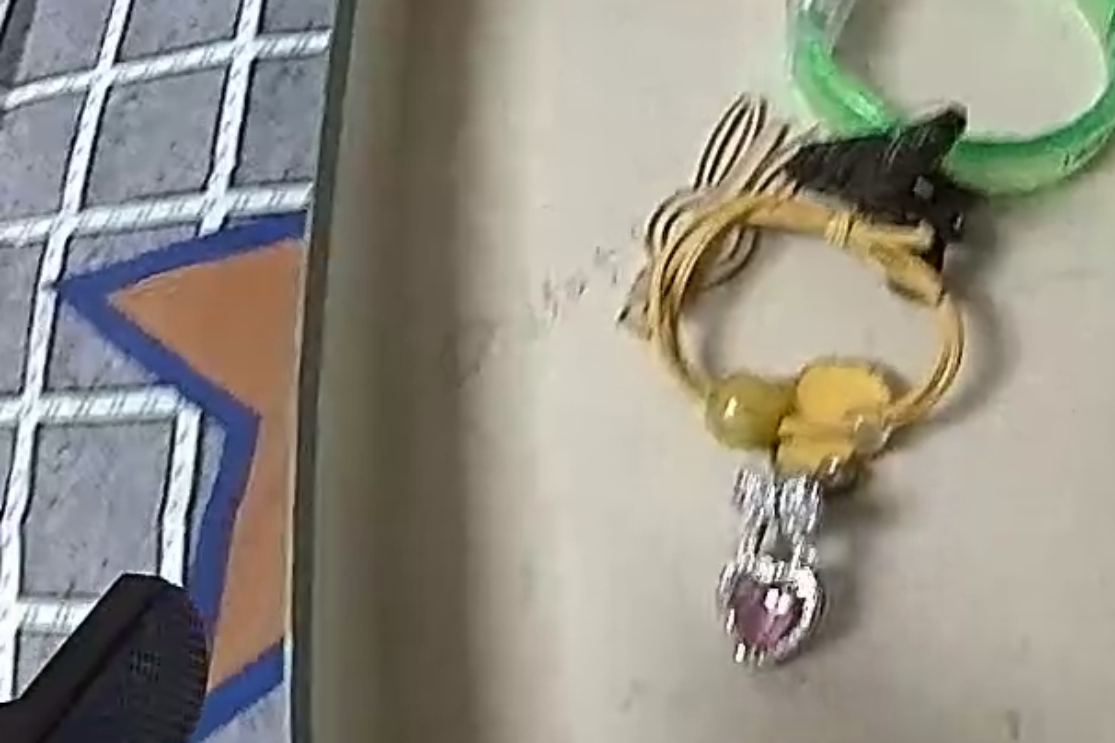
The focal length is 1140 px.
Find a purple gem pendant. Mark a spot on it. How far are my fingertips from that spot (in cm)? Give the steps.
Where the fingertips would meet: at (671, 555), depth ≈ 13.1 cm
Purple gem pendant: at (768, 583), depth ≈ 17.7 cm
Forward = object depth − fingertip depth = 17.7 − 13.1 = 4.6 cm
Right of the fingertips ≈ 1.5 cm
Down from the fingertips ≈ 1.7 cm
Distance = √(forward² + right² + down²) = √(4.6² + 1.5² + 1.7²) = 5.1 cm
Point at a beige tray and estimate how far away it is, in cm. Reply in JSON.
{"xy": [512, 501], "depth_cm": 19.1}
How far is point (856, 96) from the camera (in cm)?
21.1
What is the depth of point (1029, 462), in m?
0.190
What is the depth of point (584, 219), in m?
0.216
